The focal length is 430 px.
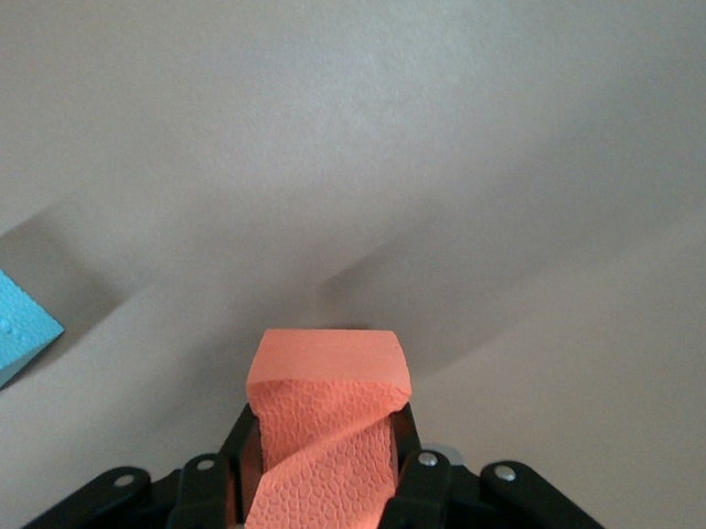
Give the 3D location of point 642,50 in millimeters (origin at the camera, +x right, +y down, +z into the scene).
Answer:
(151, -114, 223)

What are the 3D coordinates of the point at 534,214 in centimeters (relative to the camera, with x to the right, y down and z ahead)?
(10.0, -2.9, 23.8)

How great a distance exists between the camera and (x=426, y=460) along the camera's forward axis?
114 mm

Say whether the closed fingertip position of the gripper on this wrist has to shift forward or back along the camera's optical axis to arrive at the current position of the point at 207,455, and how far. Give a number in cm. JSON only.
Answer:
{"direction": "back", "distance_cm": 4.7}

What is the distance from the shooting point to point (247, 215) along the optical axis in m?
0.23

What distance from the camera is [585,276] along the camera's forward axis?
0.25m

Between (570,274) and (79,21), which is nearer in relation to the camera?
(79,21)

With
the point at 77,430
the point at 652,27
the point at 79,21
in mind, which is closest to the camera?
the point at 79,21

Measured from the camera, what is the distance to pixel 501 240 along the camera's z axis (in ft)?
0.79

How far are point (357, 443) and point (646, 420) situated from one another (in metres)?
0.23

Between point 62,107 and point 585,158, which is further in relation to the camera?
point 585,158

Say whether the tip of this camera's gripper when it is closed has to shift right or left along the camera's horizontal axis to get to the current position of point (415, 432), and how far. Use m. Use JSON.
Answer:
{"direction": "right", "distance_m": 0.029}

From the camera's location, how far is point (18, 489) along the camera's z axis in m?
0.25

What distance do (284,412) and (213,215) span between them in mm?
121

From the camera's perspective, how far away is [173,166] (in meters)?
0.22

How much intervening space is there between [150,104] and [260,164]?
60 mm

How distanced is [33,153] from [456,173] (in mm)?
214

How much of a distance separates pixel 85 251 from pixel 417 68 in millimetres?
196

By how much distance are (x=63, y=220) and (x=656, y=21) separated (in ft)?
1.06

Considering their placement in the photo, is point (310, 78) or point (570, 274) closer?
point (310, 78)

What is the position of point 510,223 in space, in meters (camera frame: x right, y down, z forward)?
(0.086, -0.024, 0.237)

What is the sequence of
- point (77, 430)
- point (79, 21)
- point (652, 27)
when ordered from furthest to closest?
point (77, 430) > point (652, 27) > point (79, 21)

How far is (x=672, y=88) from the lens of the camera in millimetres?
228

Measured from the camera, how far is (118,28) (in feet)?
0.66

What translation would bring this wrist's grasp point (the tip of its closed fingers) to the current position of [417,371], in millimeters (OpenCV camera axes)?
(47, 3, 88)

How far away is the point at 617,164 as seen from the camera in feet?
0.77

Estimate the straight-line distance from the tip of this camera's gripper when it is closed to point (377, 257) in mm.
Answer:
99
